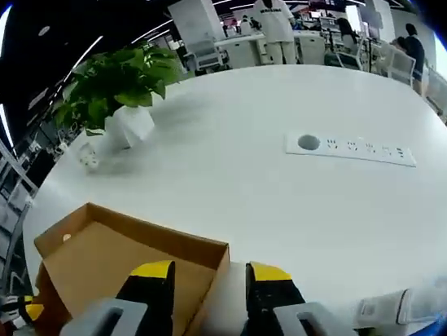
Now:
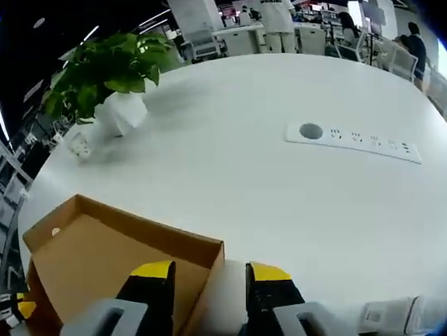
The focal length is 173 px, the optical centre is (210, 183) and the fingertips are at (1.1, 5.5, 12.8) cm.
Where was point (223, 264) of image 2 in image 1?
[228, 265]
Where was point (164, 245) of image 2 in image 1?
[179, 250]
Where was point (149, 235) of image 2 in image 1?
[166, 241]
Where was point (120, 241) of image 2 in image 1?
[132, 247]
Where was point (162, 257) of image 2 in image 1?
[165, 258]
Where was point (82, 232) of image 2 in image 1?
[93, 238]
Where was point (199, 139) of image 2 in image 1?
[203, 151]
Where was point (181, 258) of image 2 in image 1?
[189, 261]
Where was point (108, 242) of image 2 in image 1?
[120, 248]
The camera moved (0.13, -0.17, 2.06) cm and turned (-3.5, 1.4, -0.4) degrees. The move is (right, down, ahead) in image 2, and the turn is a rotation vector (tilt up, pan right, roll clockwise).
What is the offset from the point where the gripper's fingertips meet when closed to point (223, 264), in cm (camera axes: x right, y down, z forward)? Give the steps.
Same point in image 1: (228, 265)
Lens distortion: too large to triangulate
Estimated depth ≈ 16.3 cm
Right of the camera ≈ 1.4 cm
Down from the camera ≈ 8.3 cm
Offset = (right, down, depth) − fingertips = (1.4, 8.3, 16.3) − (1.1, 5.5, 12.8) = (0.3, 2.8, 3.5) cm
Is that point where the fingertips would close? no
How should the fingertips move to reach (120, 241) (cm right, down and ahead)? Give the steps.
Same point in image 1: (132, 247)
Lens distortion: too large to triangulate
Estimated depth ≈ 20.8 cm
Right of the camera ≈ -12.5 cm
Down from the camera ≈ 8.1 cm
Offset = (right, down, depth) − fingertips = (-12.5, 8.1, 20.8) − (1.1, 5.5, 12.8) = (-13.6, 2.6, 8.0) cm
Is that point where the fingertips would close? no
